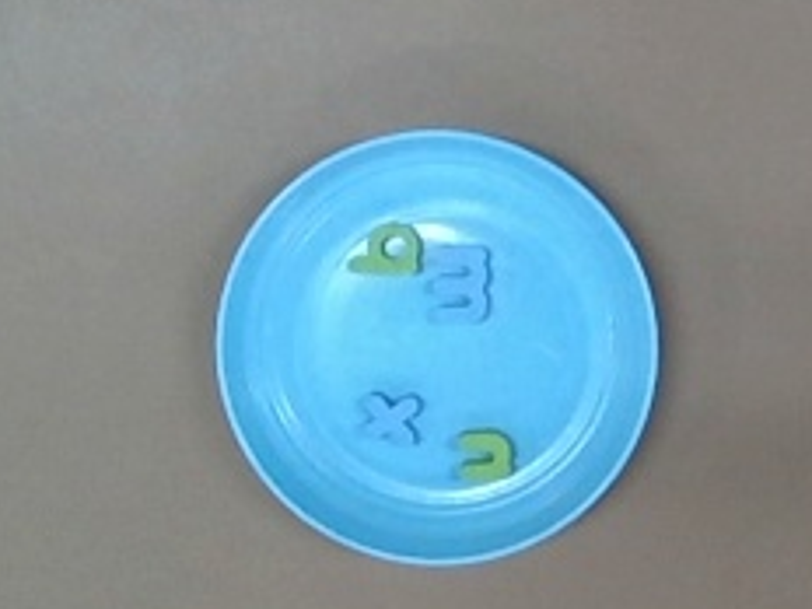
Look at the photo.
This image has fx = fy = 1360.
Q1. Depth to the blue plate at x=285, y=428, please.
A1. About 24.9 in from the camera.

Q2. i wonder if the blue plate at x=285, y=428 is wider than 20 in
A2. No

